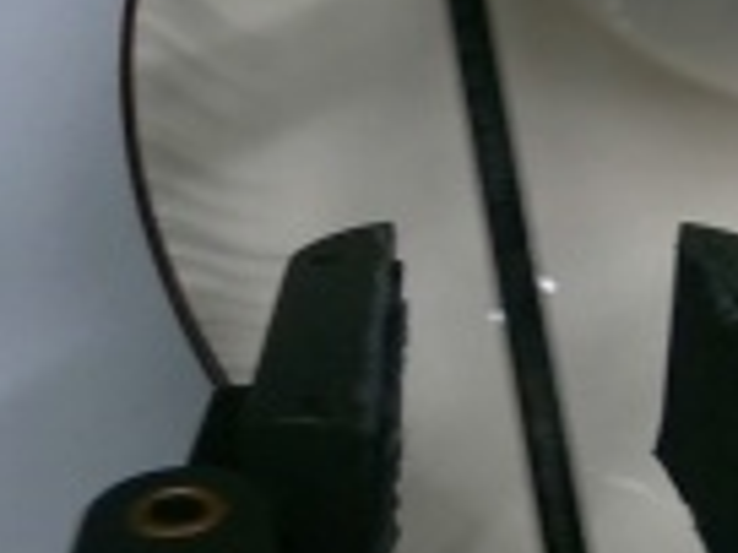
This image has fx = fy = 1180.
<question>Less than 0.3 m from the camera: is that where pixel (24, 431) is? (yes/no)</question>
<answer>Yes.</answer>
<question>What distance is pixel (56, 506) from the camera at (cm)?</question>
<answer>15.7 cm.</answer>
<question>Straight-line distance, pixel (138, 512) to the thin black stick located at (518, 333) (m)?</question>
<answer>0.088 m.</answer>
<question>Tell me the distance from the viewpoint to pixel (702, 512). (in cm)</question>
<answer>9.4 cm.</answer>
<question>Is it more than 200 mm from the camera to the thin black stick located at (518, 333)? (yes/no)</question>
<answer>No.</answer>
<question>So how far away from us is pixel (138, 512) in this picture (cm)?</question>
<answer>7.0 cm.</answer>
